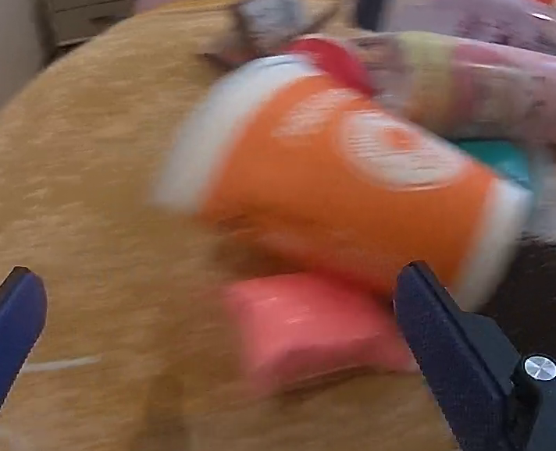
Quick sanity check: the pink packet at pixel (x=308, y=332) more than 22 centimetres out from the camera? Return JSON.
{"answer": false}
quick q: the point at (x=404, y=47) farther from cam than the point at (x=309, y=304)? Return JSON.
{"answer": true}
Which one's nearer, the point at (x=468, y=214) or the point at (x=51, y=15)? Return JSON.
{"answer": "point at (x=468, y=214)"}
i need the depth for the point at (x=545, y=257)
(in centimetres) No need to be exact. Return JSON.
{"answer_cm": 20}
